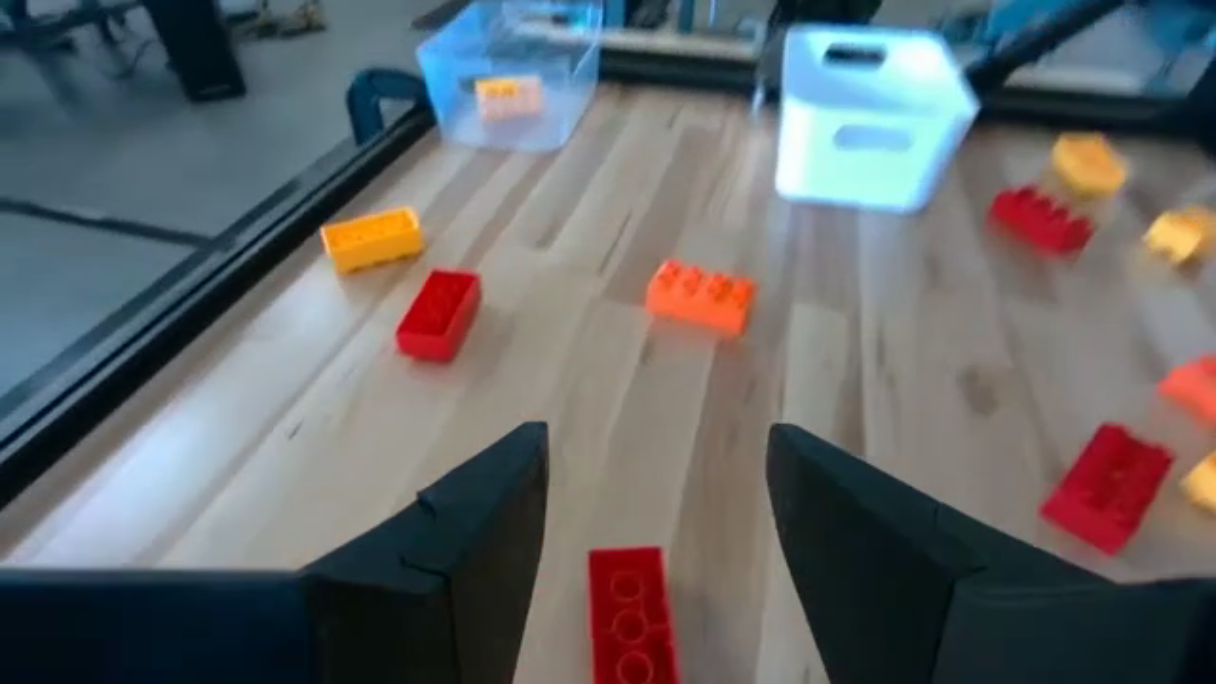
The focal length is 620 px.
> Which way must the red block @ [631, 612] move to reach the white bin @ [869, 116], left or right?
right
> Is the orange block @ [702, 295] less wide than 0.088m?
yes
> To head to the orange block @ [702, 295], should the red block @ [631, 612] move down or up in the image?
up
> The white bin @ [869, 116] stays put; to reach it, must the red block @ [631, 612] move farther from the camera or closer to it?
farther
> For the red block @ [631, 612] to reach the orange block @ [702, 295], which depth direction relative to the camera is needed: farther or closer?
farther
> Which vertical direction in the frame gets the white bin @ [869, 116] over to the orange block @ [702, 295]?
down
